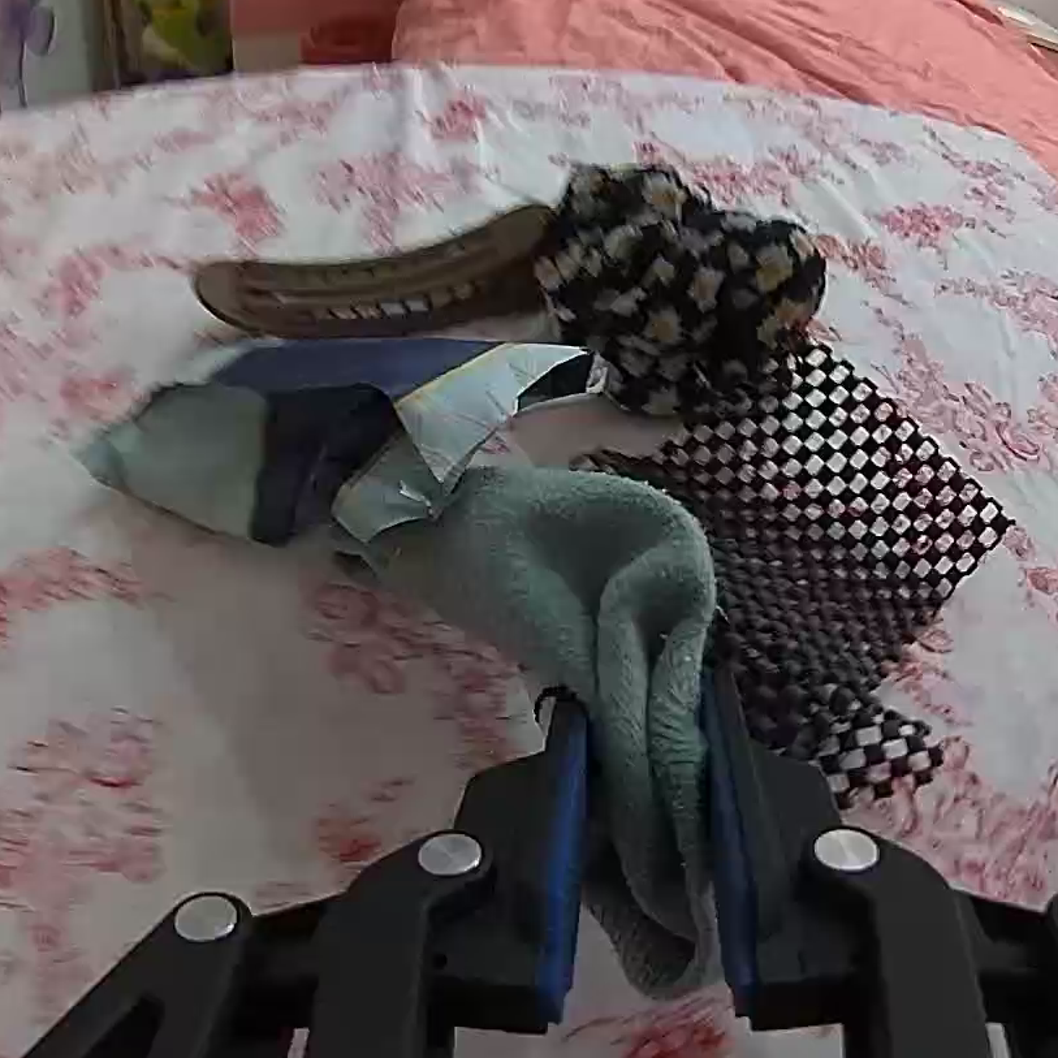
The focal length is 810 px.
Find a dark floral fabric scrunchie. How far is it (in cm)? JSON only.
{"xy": [699, 301], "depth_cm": 17.1}
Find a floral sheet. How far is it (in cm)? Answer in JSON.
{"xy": [26, 653], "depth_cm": 13.3}
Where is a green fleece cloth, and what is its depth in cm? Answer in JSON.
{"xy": [496, 553], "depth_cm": 13.1}
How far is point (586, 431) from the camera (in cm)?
19.9
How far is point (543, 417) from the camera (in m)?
0.199
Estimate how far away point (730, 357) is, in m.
0.183
